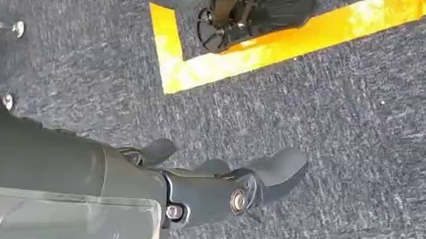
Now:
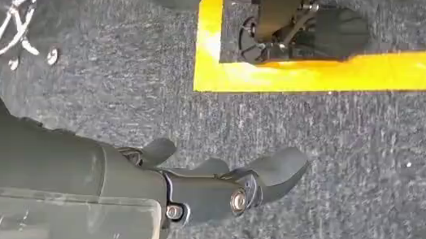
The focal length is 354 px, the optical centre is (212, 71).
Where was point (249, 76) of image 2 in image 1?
[215, 65]
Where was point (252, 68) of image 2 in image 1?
[217, 57]
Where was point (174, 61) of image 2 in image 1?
[138, 71]
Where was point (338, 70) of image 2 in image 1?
[297, 35]
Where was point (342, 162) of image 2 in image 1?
[323, 118]
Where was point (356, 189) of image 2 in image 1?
[343, 140]
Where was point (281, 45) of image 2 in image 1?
[240, 24]
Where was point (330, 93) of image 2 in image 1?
[295, 58]
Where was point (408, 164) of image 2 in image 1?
[382, 102]
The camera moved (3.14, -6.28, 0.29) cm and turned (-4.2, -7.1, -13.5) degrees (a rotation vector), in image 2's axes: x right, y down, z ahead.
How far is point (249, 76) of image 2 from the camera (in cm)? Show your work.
Match in image 1: (215, 65)
Lens distortion: small
Without the rotation = (215, 65) rotated by (4.2, 7.1, 13.5) degrees = (263, 45)
Parallax in y = 45 - 76 = -31 px
Pixels from centre = 45 - 71 = -26 px
Depth = (focal length * move down - pixels from centre * move ahead) / parallax = (354 * (-6.28) - (-26) * 0.29) / (-31) = (-2223.12 - (-7.54)) / (-31) = -2215.58 / (-31) = 71.5 cm
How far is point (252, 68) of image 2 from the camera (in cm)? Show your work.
Match in image 1: (217, 57)
Lens distortion: small
Without the rotation = (217, 57) rotated by (4.2, 7.1, 13.5) degrees = (267, 38)
Parallax in y = 38 - 68 = -30 px
Pixels from centre = 38 - 71 = -33 px
Depth = (focal length * move down - pixels from centre * move ahead) / parallax = (354 * (-6.28) - (-33) * 0.29) / (-30) = (-2223.12 - (-9.57)) / (-30) = -2213.55 / (-30) = 73.8 cm
